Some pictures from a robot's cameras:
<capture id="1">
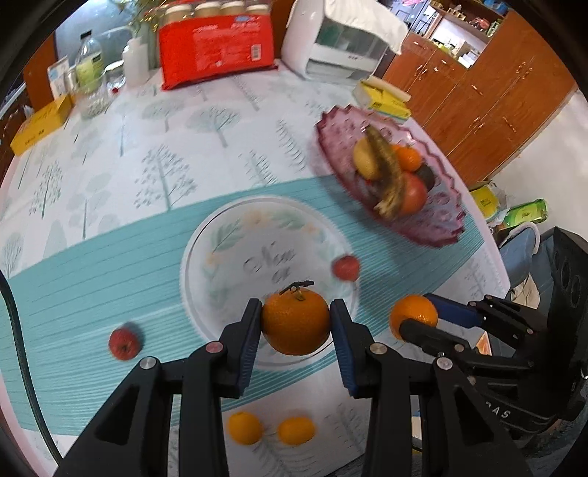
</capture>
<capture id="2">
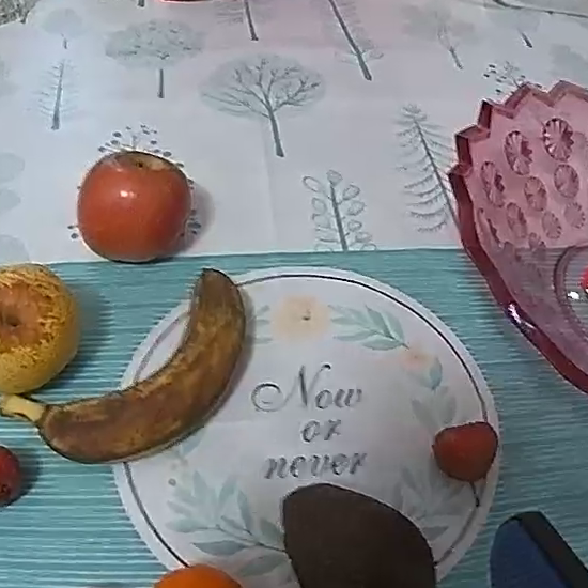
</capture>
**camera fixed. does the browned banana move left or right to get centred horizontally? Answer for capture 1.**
Left.

